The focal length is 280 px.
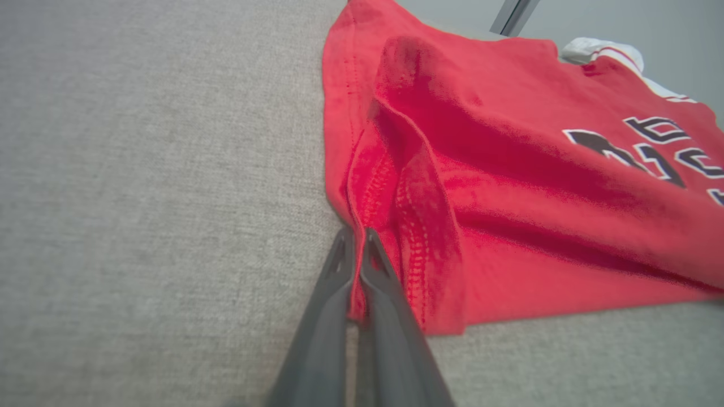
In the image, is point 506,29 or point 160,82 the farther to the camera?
point 506,29

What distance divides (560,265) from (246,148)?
0.133 metres

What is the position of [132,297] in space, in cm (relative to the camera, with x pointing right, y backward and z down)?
(-6.4, -7.4, 2.3)

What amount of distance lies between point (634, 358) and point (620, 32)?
79.4 cm

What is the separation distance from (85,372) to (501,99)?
8.59 inches

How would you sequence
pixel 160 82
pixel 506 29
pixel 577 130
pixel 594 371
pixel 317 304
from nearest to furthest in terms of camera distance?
1. pixel 317 304
2. pixel 594 371
3. pixel 160 82
4. pixel 577 130
5. pixel 506 29

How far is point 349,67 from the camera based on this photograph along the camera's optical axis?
14.7 centimetres

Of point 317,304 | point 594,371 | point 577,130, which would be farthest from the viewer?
point 577,130

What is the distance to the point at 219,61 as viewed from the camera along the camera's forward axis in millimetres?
138

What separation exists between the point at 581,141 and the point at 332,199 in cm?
15.3

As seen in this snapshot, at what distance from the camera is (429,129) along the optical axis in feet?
0.401

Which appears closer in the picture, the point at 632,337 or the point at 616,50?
the point at 632,337

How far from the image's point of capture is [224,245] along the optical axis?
0.285 ft

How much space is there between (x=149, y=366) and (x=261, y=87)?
12.0 cm

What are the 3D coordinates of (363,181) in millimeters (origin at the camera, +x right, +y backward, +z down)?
(0, -108, -13)

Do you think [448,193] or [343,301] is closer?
[343,301]

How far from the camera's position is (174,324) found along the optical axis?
73 millimetres

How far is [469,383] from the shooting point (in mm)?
83

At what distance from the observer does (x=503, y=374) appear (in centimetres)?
8.7

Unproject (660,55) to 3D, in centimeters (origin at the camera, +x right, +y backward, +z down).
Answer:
(69.9, -60.2, -37.6)

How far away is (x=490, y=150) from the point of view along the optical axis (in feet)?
0.388

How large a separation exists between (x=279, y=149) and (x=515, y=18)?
679 millimetres

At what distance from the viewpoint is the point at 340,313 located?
0.227ft
